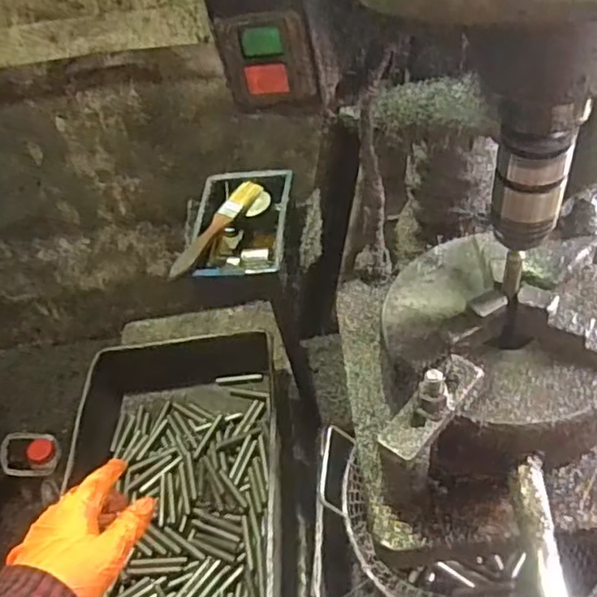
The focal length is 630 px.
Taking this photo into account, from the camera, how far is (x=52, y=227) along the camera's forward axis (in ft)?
5.431

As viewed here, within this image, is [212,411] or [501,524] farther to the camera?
[212,411]

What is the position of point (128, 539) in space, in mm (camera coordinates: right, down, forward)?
(-144, 207, 536)

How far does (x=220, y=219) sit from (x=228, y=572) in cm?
46.6

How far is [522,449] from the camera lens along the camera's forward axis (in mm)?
446

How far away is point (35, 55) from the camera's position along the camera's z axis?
1.242m

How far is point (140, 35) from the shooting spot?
3.977 feet

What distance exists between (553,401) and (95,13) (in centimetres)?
109.6

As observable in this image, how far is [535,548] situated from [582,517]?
6.8 centimetres

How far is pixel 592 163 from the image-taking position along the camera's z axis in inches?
50.04

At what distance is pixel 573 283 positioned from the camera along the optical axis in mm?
509

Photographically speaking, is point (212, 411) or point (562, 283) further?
point (212, 411)

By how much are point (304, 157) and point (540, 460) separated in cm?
107.4

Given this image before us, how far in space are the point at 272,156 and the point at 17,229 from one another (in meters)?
0.705

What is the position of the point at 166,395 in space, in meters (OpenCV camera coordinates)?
(-0.217, 0.164, 1.048)

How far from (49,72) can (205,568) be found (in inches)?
40.83

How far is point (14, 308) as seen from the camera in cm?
185.8

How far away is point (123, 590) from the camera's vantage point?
2.682ft

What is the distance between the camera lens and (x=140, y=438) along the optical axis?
3.228ft

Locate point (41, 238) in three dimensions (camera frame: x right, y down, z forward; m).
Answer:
(-0.674, -0.156, 1.680)
